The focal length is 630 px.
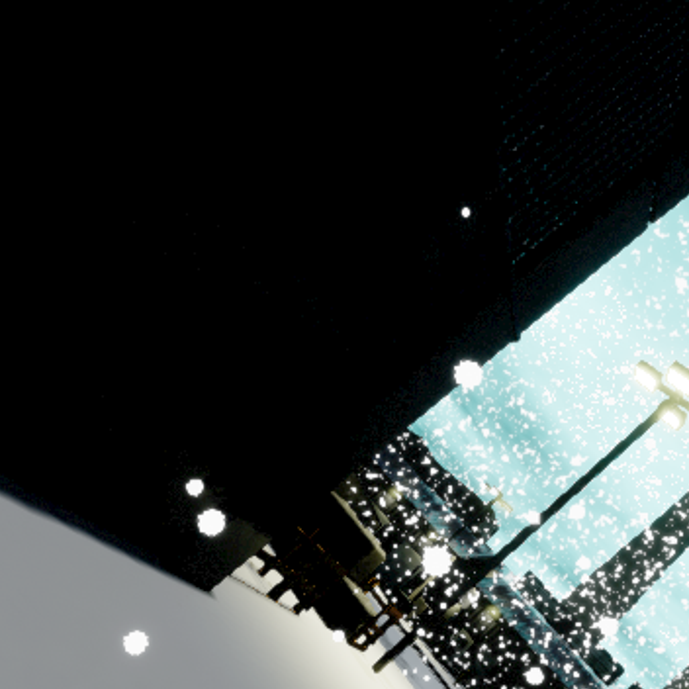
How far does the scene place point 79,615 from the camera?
4.30 metres

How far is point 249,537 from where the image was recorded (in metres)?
7.06

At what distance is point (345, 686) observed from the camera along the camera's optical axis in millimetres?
9705

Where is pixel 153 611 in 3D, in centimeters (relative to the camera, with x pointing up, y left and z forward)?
(-234, 163, 541)

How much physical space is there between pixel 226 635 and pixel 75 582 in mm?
2518

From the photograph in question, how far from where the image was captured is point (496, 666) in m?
46.9

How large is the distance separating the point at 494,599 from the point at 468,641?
7.87m

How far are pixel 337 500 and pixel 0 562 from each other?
1131cm

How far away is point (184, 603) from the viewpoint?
627 cm

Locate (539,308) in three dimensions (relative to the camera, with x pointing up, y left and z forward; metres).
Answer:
(0.43, -2.53, 7.87)

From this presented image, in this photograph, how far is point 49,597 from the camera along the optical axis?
4145mm

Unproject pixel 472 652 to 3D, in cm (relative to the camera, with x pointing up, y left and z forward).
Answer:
(-2530, -1062, 4804)

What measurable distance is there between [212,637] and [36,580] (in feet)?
8.39

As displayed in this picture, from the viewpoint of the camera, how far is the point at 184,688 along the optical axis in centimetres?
480

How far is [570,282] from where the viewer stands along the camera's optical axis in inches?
313

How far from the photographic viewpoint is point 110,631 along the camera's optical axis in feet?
14.8
